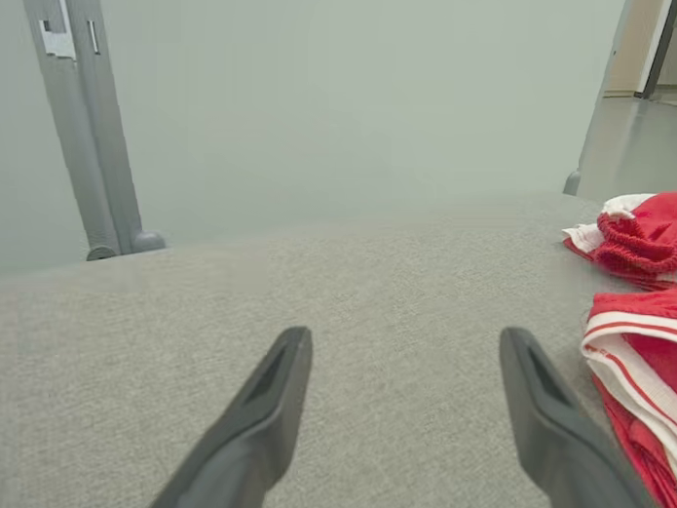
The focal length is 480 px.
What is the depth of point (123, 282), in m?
0.32
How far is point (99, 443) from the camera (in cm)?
20.3
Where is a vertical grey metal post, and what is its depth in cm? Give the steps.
Position in the image: (91, 100)
Opposite edges: (54, 123), (118, 107)
Size in the image = sqrt((118 - 54)^2 + (123 - 107)^2) = 66 px
Real size ≈ 7.4 cm
Distance = focal length * real size / size in the image = 480 * 7.4 / 66 = 53.8 cm
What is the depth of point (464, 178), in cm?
98.1
